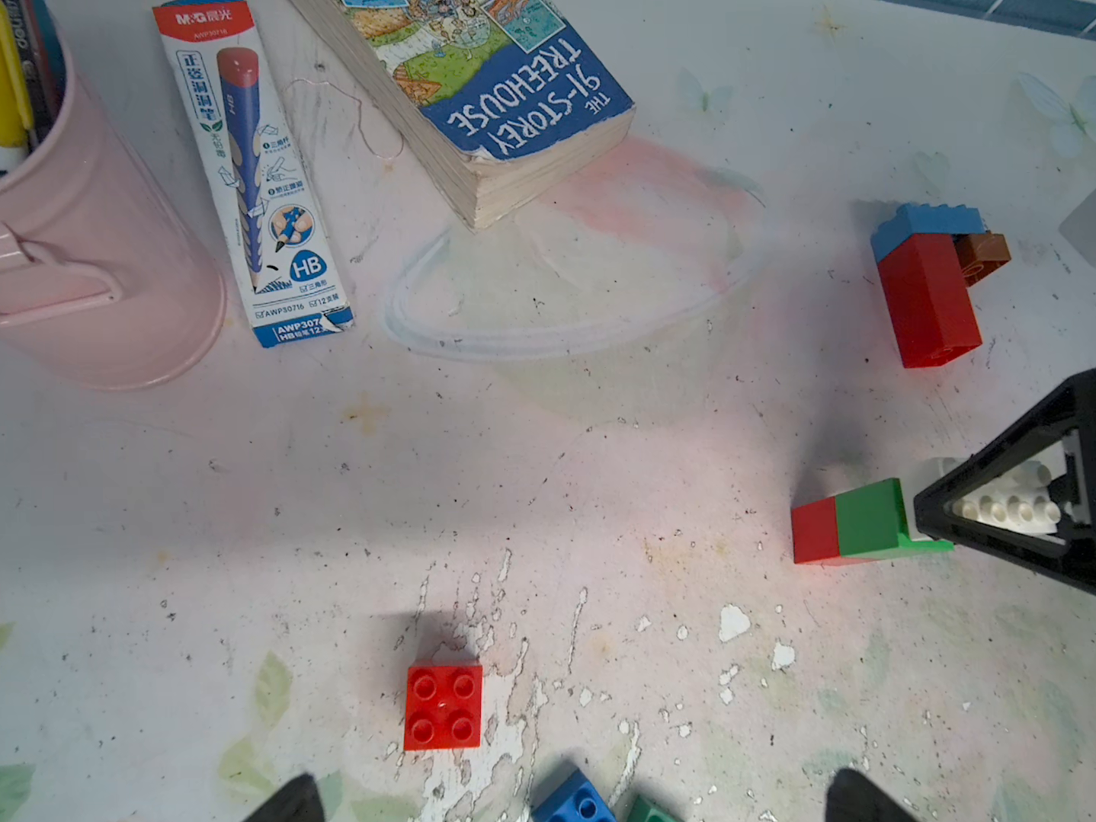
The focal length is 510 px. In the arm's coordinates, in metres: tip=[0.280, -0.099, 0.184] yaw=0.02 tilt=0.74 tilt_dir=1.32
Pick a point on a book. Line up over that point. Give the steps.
Book: pixel (507, 105)
Where the gripper would land: (491, 677)
Offset right in the image: about -0.006 m (as if seen from straight overhead; perspective puts the point's pixel right of the landing spot)
Offset up in the image: about 0.294 m
Image right, in the arm's axes = (cos(yaw), sin(yaw)) = (cos(0.02), sin(0.02)) = (1.000, 0.020)
Image up, in the arm's axes = (-sin(yaw), cos(yaw)) = (-0.020, 1.000)
Move = offset right * image right + offset up * image up = -0.006 * (1.000, 0.020) + 0.294 * (-0.020, 1.000) = (-0.012, 0.294) m
Goal = tip + move = (0.280, -0.099) + (-0.012, 0.294) = (0.268, 0.195) m
Length of the move = sqrt((-0.012)^2 + 0.294^2) = 0.294 m
Already lined up (within 0.02 m)? 0.294 >= 0.02, so no
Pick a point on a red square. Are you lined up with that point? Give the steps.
Red square: pixel (446, 689)
Where the gripper would land: (491, 677)
Offset right in the image: about -0.023 m
Offset up in the image: about -0.001 m
Image right, in the arm's axes = (cos(yaw), sin(yaw)) = (cos(0.02), sin(0.02)) = (1.000, 0.020)
Image up, in the arm's axes = (-sin(yaw), cos(yaw)) = (-0.020, 1.000)
Move = offset right * image right + offset up * image up = -0.023 * (1.000, 0.020) + (-0.001) * (-0.020, 1.000) = (-0.023, -0.001) m
Goal = tip + move = (0.280, -0.099) + (-0.023, -0.001) = (0.257, -0.100) m
Length of the move = sqrt((-0.023)^2 + (-0.001)^2) = 0.023 m
Lined up (within 0.02 m)? 0.023 >= 0.02, so no
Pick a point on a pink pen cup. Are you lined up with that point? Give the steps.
Pink pen cup: pixel (65, 254)
Where the gripper would land: (491, 677)
Offset right in the image: about -0.158 m
Offset up in the image: about 0.141 m
Image right, in the arm's axes = (cos(yaw), sin(yaw)) = (cos(0.02), sin(0.02)) = (1.000, 0.020)
Image up, in the arm's axes = (-sin(yaw), cos(yaw)) = (-0.020, 1.000)
Move = offset right * image right + offset up * image up = -0.158 * (1.000, 0.020) + 0.141 * (-0.020, 1.000) = (-0.161, 0.138) m
Goal = tip + move = (0.280, -0.099) + (-0.161, 0.138) = (0.119, 0.039) m
Length of the move = sqrt((-0.161)^2 + 0.138^2) = 0.212 m
Lined up (within 0.02 m)? 0.212 >= 0.02, so no
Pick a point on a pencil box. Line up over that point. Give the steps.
Pencil box: pixel (288, 276)
Where the gripper would land: (491, 677)
Offset right in the image: about -0.112 m
Offset up in the image: about 0.187 m
Image right, in the arm's axes = (cos(yaw), sin(yaw)) = (cos(0.02), sin(0.02)) = (1.000, 0.020)
Image up, in the arm's axes = (-sin(yaw), cos(yaw)) = (-0.020, 1.000)
Move = offset right * image right + offset up * image up = -0.112 * (1.000, 0.020) + 0.187 * (-0.020, 1.000) = (-0.116, 0.185) m
Goal = tip + move = (0.280, -0.099) + (-0.116, 0.185) = (0.164, 0.086) m
Length of the move = sqrt((-0.116)^2 + 0.185^2) = 0.218 m
Already lined up (within 0.02 m)? 0.218 >= 0.02, so no
